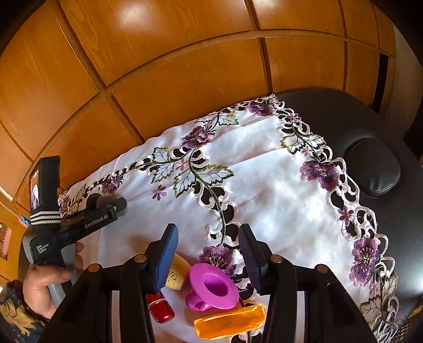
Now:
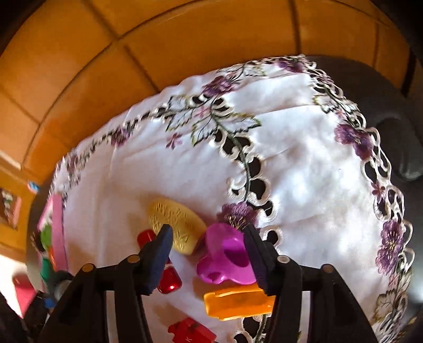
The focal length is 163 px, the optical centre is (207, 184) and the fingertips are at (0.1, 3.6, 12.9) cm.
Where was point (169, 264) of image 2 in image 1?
[162, 298]
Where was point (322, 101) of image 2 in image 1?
[290, 141]
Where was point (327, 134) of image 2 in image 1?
[294, 174]
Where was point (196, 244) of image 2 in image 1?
[183, 281]
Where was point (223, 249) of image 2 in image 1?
[205, 283]
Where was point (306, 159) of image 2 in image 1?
[273, 201]
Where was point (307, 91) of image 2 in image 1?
[276, 135]
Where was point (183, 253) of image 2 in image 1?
[173, 288]
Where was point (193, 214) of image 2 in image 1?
[178, 257]
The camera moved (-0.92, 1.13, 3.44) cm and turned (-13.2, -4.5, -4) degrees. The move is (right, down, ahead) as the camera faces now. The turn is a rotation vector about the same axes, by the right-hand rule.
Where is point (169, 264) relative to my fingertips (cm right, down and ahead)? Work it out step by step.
Match in image 1: (162, 298)
Lens distortion: too large to triangulate
Estimated depth ≈ 14.7 cm
Right of the camera ≈ -3.9 cm
Down from the camera ≈ 8.1 cm
Offset = (right, down, depth) − fingertips = (-3.9, 8.1, 14.7) − (0.1, 3.6, 12.9) = (-4.0, 4.5, 1.8) cm
Would closing now pinch that exact spot? no
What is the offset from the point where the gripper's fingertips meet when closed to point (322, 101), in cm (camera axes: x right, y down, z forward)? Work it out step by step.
Match in image 1: (290, 141)
Lens distortion: too large to triangulate
Estimated depth ≈ 17.2 cm
Right of the camera ≈ 17.0 cm
Down from the camera ≈ -12.3 cm
Offset = (right, down, depth) − fingertips = (17.0, -12.3, 17.2) − (0.1, 3.6, 12.9) = (16.9, -15.9, 4.3) cm
Would closing now pinch that exact spot? no
